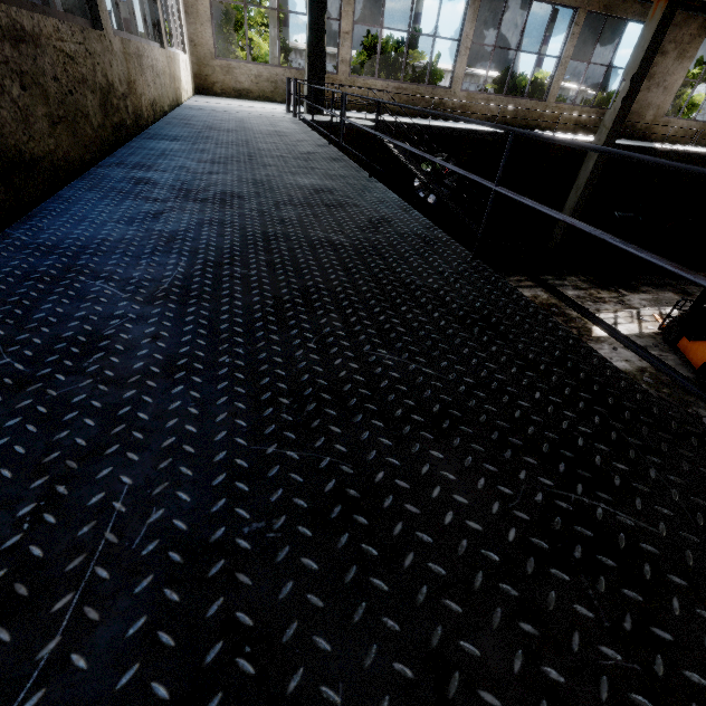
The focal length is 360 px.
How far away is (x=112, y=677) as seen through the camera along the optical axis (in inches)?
21.6

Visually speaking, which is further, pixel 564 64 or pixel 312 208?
pixel 564 64

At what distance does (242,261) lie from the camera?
5.85ft

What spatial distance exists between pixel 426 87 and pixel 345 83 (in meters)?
2.87

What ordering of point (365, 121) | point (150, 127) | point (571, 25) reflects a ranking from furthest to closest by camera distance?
point (571, 25) > point (365, 121) > point (150, 127)

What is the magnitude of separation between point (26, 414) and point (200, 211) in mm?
1779

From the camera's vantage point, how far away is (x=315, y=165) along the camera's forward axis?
12.9ft

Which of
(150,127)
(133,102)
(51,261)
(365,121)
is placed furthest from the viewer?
(365,121)

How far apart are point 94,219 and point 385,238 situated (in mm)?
1700

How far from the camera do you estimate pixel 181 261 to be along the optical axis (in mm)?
1714

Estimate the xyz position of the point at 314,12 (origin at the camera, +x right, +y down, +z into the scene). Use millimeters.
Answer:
(-886, -7852, 8246)

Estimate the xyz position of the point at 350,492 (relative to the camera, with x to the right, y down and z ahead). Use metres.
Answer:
(-0.01, 0.33, 0.84)

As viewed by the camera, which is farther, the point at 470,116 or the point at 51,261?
the point at 470,116

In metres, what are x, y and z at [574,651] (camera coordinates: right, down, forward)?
(0.39, 0.53, 0.64)

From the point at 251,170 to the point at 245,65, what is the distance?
10.4 metres

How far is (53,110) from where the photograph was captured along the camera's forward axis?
2.37 meters

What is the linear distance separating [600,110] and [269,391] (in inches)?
767

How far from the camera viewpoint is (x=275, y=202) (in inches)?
105

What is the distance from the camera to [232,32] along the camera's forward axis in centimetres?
2244

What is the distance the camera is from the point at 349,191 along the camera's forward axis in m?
3.15

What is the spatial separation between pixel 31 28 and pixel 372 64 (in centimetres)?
2763

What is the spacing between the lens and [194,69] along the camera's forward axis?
1059cm

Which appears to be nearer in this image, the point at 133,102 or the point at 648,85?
the point at 133,102
